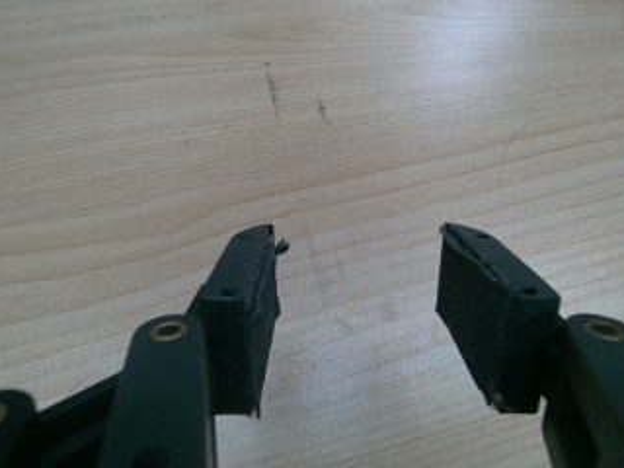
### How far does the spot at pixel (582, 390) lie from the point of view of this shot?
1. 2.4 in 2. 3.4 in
1. 2.4 in

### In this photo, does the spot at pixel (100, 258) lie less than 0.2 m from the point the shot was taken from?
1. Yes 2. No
1. Yes

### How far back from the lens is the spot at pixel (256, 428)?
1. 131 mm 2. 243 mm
1. 131 mm

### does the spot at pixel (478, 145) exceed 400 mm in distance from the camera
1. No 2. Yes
1. No

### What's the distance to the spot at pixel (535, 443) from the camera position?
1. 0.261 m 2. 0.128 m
2. 0.128 m

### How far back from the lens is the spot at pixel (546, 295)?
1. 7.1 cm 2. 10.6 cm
1. 7.1 cm

